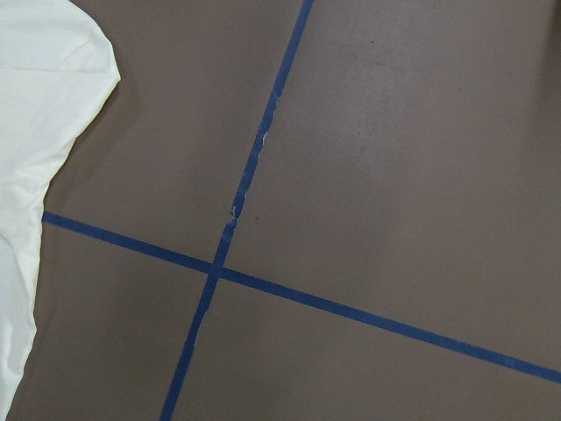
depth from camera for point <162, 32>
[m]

0.407 m

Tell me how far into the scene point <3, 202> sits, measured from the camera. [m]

0.373 m

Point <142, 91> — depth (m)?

0.398 m

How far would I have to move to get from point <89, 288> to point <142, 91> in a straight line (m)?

0.194 m

